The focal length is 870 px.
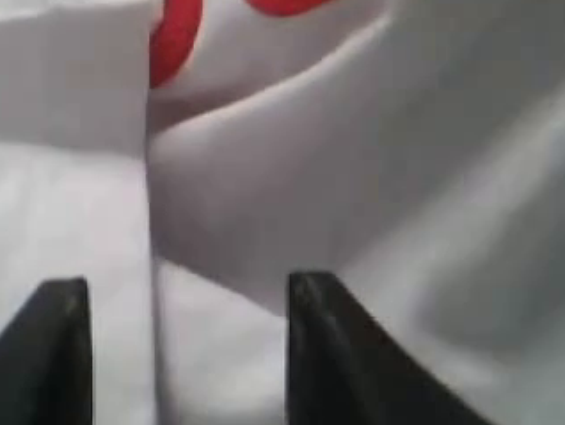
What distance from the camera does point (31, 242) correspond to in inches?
6.41

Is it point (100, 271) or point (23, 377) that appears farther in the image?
point (100, 271)

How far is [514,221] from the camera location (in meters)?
0.17

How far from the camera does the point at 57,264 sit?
0.527 ft

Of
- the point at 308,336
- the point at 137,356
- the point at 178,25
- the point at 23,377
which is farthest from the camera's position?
the point at 178,25

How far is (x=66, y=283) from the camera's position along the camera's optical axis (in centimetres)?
11.7

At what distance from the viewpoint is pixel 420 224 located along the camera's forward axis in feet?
0.56

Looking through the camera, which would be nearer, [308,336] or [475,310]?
[308,336]

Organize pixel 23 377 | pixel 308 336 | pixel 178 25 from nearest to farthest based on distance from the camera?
pixel 23 377
pixel 308 336
pixel 178 25

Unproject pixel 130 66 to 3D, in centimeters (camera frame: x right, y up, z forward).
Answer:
(-3.1, 2.9, 17.9)

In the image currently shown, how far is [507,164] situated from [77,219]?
7.9 cm

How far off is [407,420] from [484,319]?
83 mm

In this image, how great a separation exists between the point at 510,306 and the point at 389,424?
85 mm

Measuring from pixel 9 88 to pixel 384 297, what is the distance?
8.4 centimetres

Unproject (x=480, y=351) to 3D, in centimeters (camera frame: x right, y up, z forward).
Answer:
(3.4, -2.4, 16.7)

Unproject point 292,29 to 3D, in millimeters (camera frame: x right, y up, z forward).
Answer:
(2, 35, 172)

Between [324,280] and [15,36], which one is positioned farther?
[15,36]

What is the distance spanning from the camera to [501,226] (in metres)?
0.17

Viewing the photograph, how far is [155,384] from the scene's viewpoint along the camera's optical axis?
0.15 m

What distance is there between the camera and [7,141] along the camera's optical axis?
6.86 inches

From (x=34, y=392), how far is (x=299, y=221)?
0.09m

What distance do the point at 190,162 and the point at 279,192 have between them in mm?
19

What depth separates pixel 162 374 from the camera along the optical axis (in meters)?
0.16
